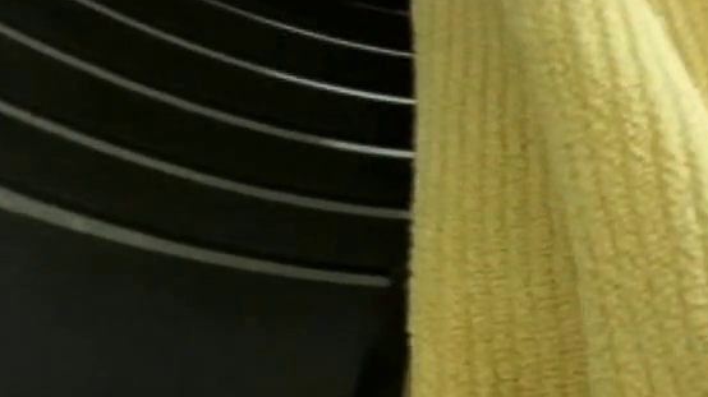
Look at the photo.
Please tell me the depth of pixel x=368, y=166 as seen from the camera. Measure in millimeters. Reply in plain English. In camera coordinates, pixel x=368, y=166 has a depth of 303 mm.
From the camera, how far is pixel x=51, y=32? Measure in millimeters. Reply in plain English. Relative to the camera, pixel x=51, y=32 sits at a depth of 289 mm.
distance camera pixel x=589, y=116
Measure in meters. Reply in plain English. The z-distance from the camera to pixel x=589, y=116 is 0.179 m.
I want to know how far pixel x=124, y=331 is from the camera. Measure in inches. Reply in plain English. The distance from the camera to pixel x=124, y=331 is 9.3 in.
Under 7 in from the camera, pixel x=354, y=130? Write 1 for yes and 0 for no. 0
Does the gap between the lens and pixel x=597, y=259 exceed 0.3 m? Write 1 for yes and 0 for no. 0
